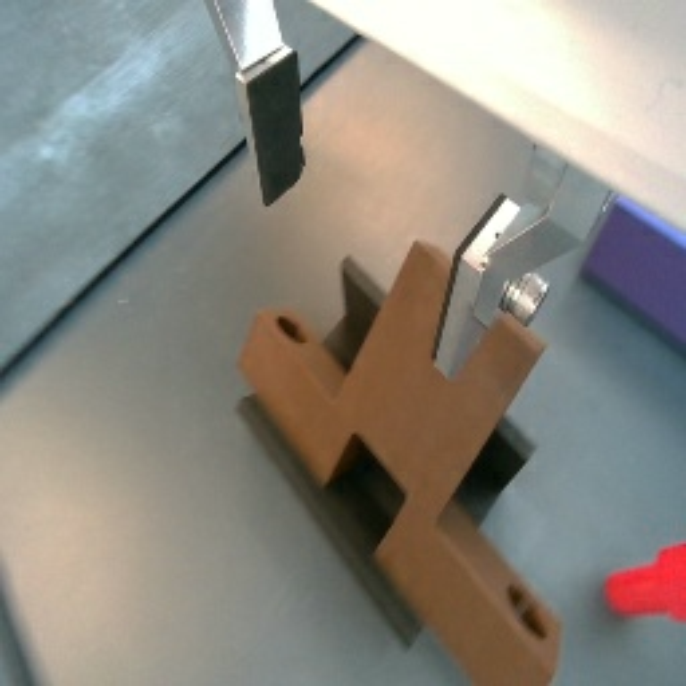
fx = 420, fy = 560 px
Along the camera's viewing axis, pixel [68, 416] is 27 cm out.
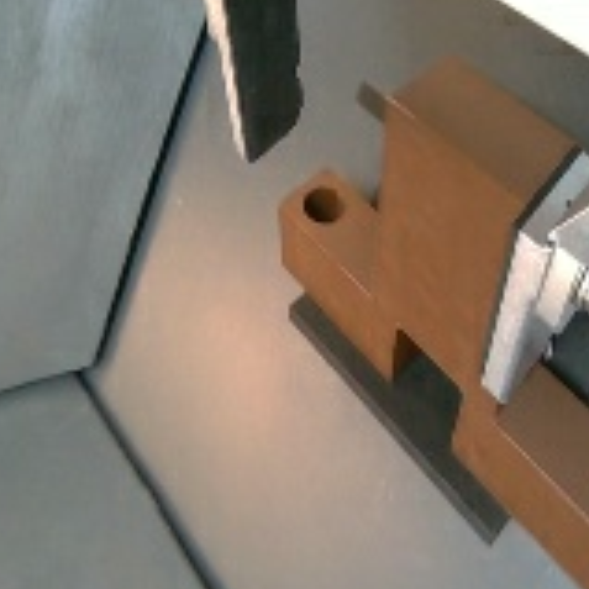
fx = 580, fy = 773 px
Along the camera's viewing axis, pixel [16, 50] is 36 cm out.
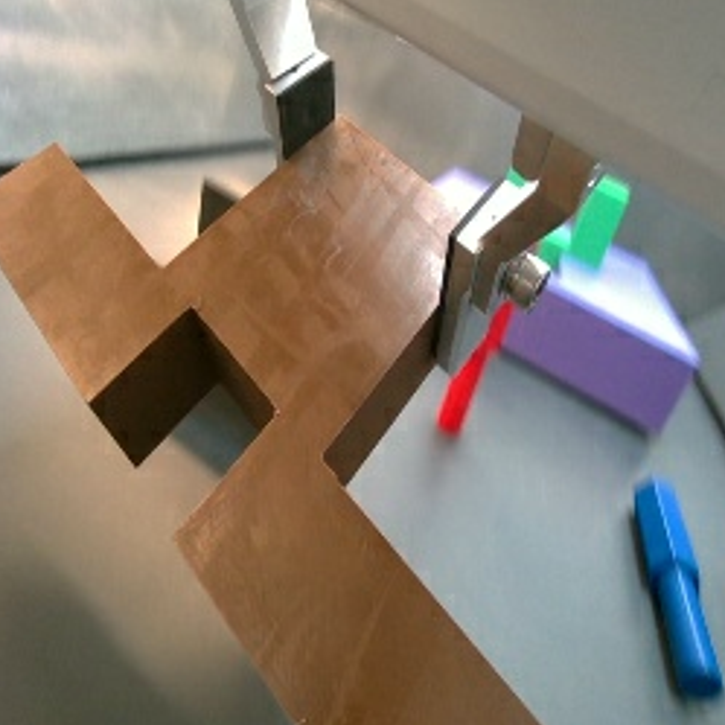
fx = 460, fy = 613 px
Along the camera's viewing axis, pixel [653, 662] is 20 cm out.
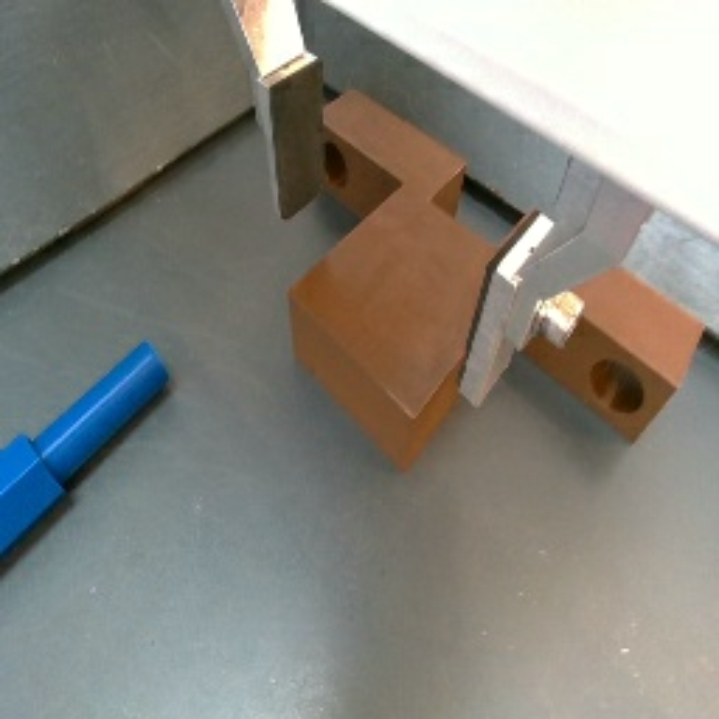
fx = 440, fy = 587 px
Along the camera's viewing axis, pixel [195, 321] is 19 cm out.
